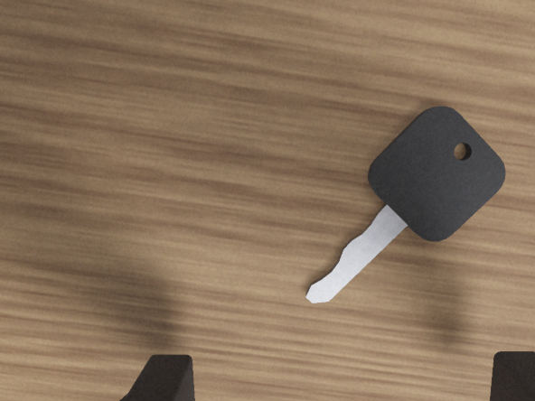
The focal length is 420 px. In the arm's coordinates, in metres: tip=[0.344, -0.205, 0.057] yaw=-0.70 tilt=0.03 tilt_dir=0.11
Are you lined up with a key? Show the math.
Key: pixel (419, 191)
Going straight down, the gripper lands at: (332, 348)
Gap right in the picture ≈ 0.019 m
Gap up in the picture ≈ 0.041 m
Picture right, in the arm's axes = (cos(yaw), sin(yaw)) = (cos(-0.70), sin(-0.70)) = (0.765, -0.644)
Picture up, in the arm's axes = (-sin(yaw), cos(yaw)) = (0.644, 0.765)
Move = gap right * picture right + gap up * picture up = 0.019 * (0.765, -0.644) + 0.041 * (0.644, 0.765) = (0.041, 0.019) m
New position = tip + move = (0.344, -0.205) + (0.041, 0.019) = (0.385, -0.186) m
Distance to move = sqrt(0.041^2 + 0.019^2) = 0.045 m
Lined up (within 0.02 m)? 0.045 >= 0.02, so no
